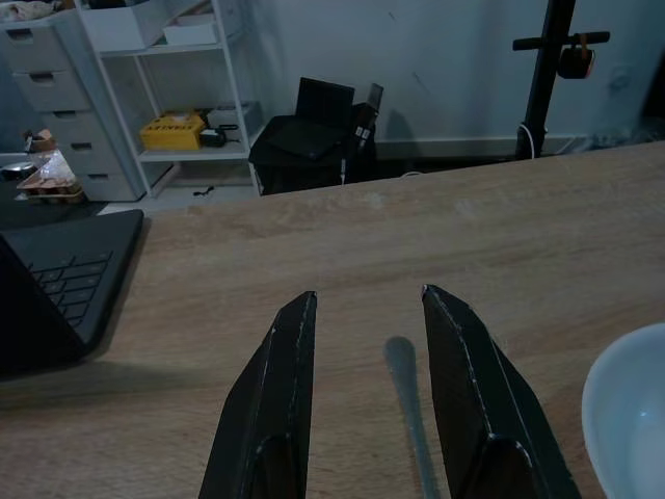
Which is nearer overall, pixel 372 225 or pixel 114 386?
pixel 114 386

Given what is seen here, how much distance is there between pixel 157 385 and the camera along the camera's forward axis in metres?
0.28

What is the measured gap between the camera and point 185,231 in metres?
0.42

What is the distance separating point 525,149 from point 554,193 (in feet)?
3.58

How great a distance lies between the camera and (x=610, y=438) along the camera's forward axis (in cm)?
19.7

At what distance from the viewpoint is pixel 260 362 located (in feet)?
0.26

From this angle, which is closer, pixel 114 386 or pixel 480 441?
pixel 480 441

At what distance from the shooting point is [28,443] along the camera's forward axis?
0.838ft

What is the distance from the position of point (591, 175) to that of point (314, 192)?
274 millimetres

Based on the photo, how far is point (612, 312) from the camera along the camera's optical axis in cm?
28.5

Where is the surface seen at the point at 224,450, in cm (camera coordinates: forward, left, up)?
(6.6, 1.7, -3.0)

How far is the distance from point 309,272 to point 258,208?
0.394 feet

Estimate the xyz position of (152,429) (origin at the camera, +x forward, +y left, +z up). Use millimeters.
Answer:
(253, 110, -105)

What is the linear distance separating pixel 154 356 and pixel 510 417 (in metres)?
0.28

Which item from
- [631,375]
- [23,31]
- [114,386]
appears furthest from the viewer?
[23,31]

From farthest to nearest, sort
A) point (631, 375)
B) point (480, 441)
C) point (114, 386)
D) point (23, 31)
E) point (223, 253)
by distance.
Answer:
point (23, 31), point (223, 253), point (114, 386), point (631, 375), point (480, 441)

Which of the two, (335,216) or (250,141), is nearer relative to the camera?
(335,216)

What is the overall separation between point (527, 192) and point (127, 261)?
0.37 metres

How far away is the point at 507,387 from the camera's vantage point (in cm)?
7.3

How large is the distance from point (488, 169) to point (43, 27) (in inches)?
57.95

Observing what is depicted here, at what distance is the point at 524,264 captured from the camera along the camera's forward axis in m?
0.33

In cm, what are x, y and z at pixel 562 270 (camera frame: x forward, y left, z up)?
(32.1, -16.5, -1.5)

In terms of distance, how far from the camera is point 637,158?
0.44 m
